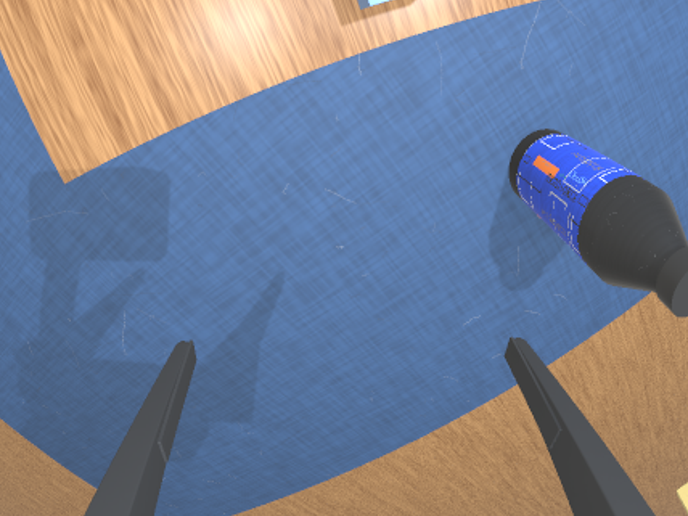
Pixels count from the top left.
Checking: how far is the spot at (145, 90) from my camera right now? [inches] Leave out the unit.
10

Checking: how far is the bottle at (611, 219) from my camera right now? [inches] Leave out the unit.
8

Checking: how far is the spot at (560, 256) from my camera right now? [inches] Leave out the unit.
14

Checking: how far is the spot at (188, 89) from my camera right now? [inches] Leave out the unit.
10

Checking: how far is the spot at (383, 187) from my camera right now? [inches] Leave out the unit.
12

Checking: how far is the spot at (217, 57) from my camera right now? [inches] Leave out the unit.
10

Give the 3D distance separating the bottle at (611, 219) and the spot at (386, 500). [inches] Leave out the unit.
68

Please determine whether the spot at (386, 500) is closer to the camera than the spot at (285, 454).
no

